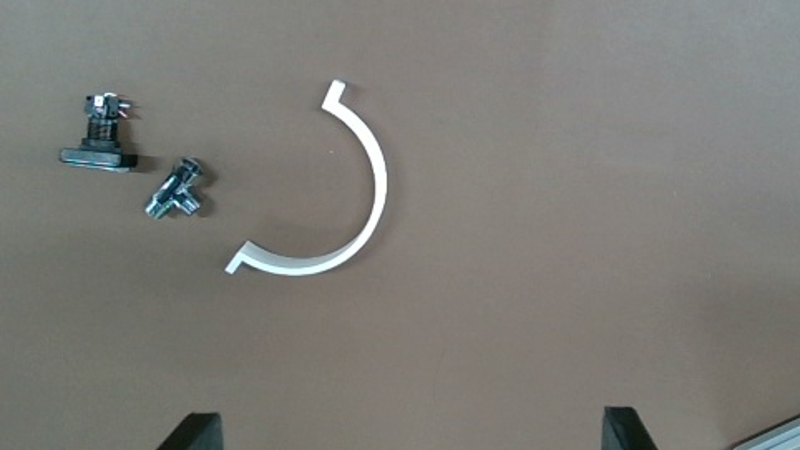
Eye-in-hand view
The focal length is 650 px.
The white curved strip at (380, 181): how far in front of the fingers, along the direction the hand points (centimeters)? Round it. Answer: I'd say 41 cm.
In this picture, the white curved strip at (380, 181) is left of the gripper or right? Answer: Left, I think.
